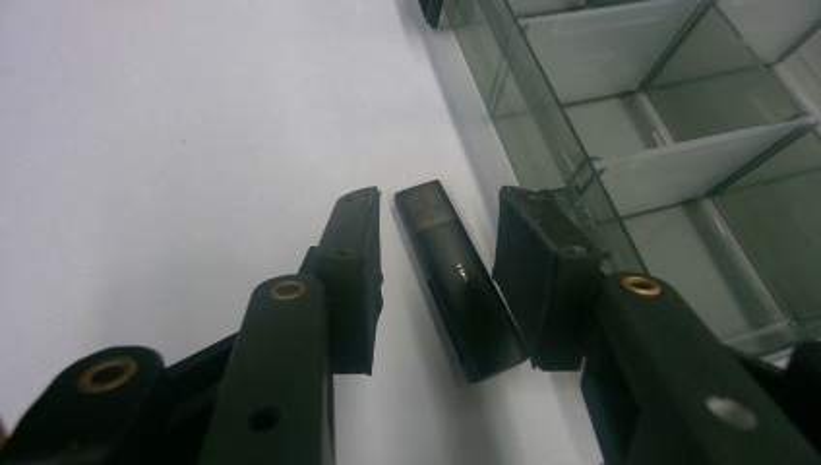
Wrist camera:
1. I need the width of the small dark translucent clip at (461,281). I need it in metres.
0.018 metres
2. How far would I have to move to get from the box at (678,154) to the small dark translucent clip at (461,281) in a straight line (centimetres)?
6.4 centimetres
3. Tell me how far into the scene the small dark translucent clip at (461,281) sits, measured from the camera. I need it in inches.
4.8 inches
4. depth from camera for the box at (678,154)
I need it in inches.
4.1 inches
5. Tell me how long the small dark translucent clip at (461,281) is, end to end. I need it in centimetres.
6.0 centimetres
